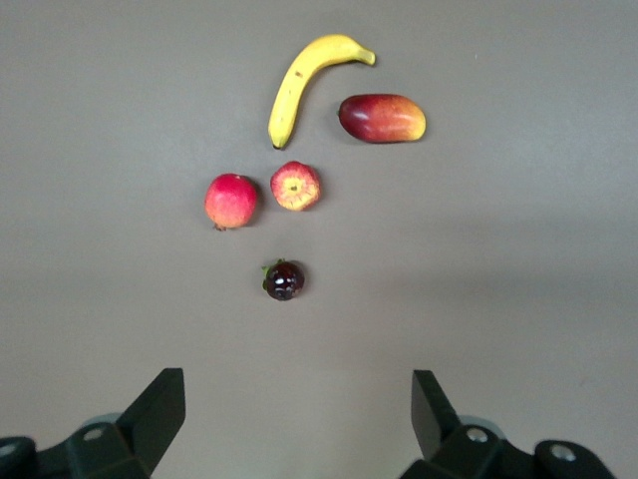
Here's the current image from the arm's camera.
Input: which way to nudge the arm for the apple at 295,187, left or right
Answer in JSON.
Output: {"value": "left"}
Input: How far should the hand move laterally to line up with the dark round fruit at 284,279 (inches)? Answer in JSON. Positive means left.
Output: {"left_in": 1.8}
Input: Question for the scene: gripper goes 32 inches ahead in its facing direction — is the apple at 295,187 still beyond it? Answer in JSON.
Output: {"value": false}
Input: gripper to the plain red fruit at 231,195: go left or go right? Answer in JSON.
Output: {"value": "left"}
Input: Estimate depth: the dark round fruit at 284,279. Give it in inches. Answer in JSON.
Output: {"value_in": 22.7}
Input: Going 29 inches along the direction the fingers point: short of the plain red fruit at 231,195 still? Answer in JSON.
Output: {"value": false}
